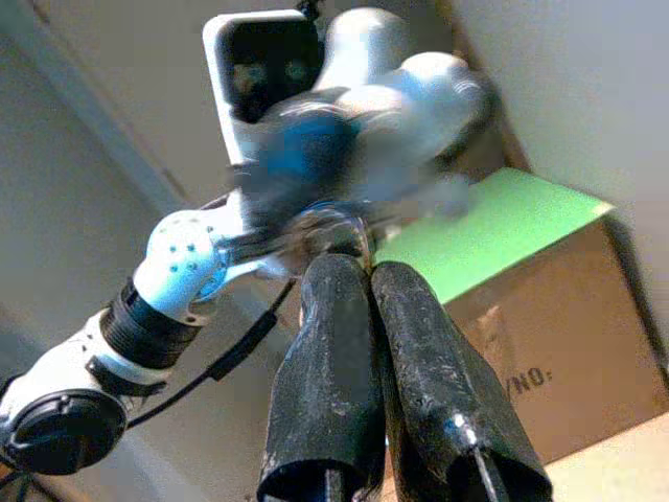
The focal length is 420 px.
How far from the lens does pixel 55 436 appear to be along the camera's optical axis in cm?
24.8

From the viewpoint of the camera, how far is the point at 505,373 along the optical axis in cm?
80.7

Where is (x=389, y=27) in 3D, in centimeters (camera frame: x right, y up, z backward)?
(2.1, 8.4, -16.3)

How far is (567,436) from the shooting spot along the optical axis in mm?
837

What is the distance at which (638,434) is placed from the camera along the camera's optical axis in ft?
2.81

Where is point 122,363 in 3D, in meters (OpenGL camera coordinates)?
(-0.134, -0.076, -0.262)

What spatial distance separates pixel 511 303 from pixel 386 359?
0.77m

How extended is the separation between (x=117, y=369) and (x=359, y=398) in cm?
25.7

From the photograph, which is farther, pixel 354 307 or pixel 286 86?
pixel 286 86

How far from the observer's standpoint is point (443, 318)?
0.07 meters

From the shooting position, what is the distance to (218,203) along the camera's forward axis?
0.26 metres

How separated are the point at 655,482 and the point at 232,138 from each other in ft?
3.40

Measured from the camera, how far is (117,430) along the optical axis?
0.877ft

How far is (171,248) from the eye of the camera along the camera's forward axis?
0.24m

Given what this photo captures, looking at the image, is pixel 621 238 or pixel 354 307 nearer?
pixel 354 307

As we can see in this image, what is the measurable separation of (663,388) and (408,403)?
101.4 centimetres

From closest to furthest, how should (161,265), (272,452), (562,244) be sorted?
(272,452) → (161,265) → (562,244)

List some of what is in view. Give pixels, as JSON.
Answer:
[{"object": "ring", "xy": [332, 232]}]
